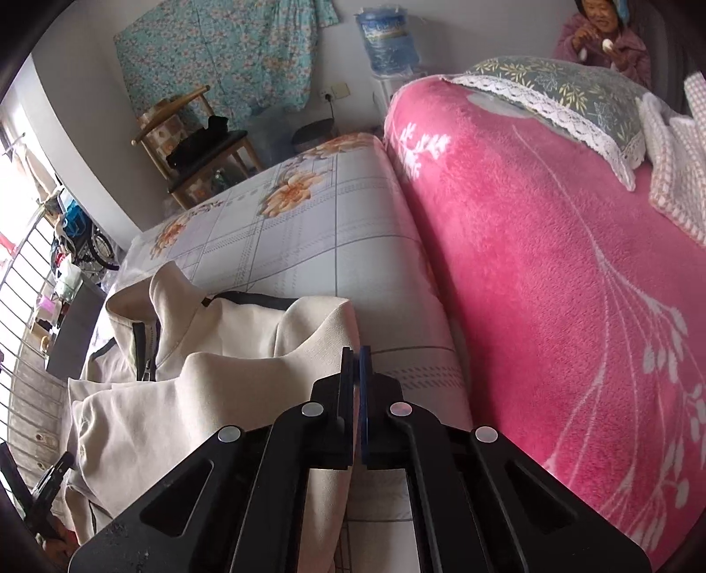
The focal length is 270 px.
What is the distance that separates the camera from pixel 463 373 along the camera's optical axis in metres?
0.170

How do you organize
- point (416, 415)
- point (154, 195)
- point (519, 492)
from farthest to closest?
point (154, 195)
point (416, 415)
point (519, 492)

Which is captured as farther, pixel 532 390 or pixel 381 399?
pixel 532 390

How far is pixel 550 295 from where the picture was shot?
0.425 feet

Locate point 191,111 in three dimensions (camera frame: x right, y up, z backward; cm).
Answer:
(-104.2, 109.1, -115.3)

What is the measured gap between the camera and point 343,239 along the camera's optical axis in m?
0.236

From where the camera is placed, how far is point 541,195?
0.518 feet

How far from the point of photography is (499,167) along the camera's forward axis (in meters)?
0.186

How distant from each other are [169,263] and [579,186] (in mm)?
374

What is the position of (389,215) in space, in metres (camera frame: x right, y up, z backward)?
(0.026, 0.067, -0.242)

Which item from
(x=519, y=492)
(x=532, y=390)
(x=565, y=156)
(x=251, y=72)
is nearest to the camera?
(x=519, y=492)

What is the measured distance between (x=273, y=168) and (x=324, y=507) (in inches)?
17.90

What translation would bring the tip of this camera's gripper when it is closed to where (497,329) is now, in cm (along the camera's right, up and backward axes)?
(8.4, 1.1, -2.4)

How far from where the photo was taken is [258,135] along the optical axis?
134.8cm

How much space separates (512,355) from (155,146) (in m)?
1.870

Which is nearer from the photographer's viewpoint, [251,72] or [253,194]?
[253,194]

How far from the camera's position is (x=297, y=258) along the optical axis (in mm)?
248

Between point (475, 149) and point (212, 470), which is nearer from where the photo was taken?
point (212, 470)

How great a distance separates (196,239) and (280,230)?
0.588 feet

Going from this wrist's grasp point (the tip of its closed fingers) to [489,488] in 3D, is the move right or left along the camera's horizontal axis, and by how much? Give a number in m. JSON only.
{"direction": "right", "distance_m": 0.030}

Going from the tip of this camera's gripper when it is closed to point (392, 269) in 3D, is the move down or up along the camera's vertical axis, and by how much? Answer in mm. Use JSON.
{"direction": "up", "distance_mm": 51}

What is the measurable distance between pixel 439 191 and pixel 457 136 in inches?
2.61

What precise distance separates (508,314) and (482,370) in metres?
0.040

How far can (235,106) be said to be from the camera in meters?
1.213

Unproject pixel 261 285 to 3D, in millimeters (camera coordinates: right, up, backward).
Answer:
(-96, 3, -250)

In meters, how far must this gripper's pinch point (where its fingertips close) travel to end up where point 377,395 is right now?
0.040

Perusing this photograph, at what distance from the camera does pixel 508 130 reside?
0.698 feet
